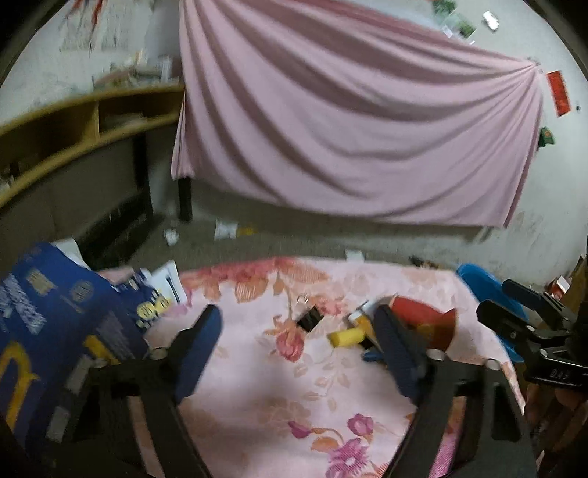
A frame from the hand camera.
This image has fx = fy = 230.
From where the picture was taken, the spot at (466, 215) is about 0.91 meters away.
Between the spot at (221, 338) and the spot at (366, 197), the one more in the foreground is the spot at (221, 338).
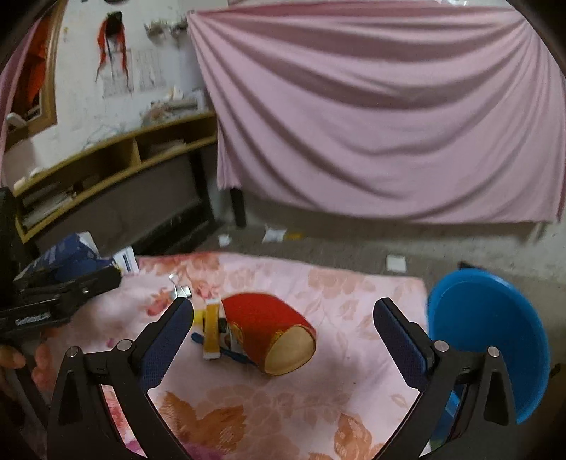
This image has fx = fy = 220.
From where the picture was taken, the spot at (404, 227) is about 0.91 meters away.
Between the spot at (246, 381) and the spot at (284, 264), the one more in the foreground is the spot at (246, 381).
